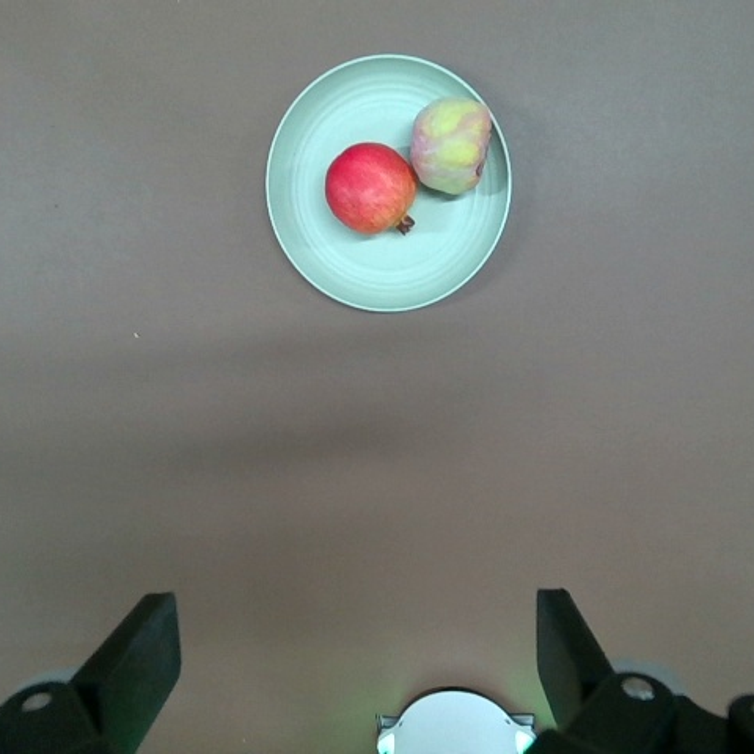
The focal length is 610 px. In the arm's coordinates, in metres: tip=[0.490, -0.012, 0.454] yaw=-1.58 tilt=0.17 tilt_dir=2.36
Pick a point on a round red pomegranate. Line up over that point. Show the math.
Round red pomegranate: pixel (368, 181)
Spot straight below the gripper: (436, 331)
Gap right in the picture ≈ -0.053 m
Gap up in the picture ≈ 0.140 m
Picture right, in the arm's axes = (cos(yaw), sin(yaw)) = (cos(-1.58), sin(-1.58)) = (-0.009, -1.000)
Picture up, in the arm's axes = (-sin(yaw), cos(yaw)) = (1.000, -0.009)
Move = gap right × picture right + gap up × picture up = -0.053 × (-0.009, -1.000) + 0.140 × (1.000, -0.009) = (0.140, 0.052) m
New position = tip + move = (0.490, -0.012) + (0.140, 0.052) = (0.630, 0.040) m
Distance to move = √(0.140² + 0.052²) = 0.149 m
Lined up already (within 0.02 m)? 0.149 ≥ 0.02, so no
